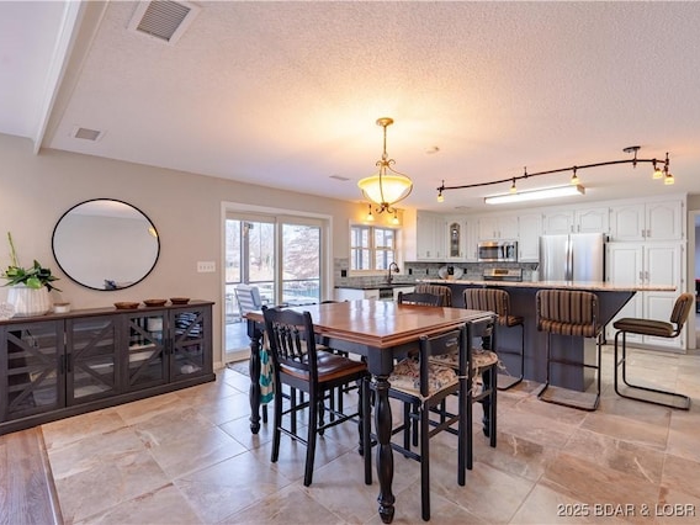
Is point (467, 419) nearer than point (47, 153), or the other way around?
point (467, 419)

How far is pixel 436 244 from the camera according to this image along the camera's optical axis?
22.9ft

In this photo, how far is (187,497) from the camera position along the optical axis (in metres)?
1.90

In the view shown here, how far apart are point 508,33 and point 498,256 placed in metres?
5.48

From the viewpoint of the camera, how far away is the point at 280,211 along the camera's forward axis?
4832 millimetres

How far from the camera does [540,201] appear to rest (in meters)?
5.89

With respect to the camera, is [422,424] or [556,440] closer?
[422,424]

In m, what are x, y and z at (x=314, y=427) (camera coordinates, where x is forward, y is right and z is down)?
(2.03, -0.20, 0.92)

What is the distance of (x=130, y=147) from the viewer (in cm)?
309

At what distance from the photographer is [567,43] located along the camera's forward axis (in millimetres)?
1684

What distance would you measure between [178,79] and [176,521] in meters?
2.27

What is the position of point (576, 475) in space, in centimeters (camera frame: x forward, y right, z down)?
(214, 131, 123)

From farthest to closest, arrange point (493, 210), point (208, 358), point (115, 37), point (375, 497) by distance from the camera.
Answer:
point (493, 210)
point (208, 358)
point (375, 497)
point (115, 37)

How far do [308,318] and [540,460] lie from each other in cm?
172

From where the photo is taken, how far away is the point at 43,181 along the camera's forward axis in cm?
303

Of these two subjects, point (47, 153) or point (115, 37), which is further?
point (47, 153)

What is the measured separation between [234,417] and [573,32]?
320 cm

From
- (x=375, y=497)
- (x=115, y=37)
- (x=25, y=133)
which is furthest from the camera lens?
(x=25, y=133)

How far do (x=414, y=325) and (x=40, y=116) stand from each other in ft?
9.53

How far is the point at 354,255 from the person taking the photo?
6001mm

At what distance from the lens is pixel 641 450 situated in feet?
7.98

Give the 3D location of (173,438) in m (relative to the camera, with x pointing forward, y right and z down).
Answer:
(2.52, -1.25, 1.24)

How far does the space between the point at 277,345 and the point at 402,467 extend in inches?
41.5
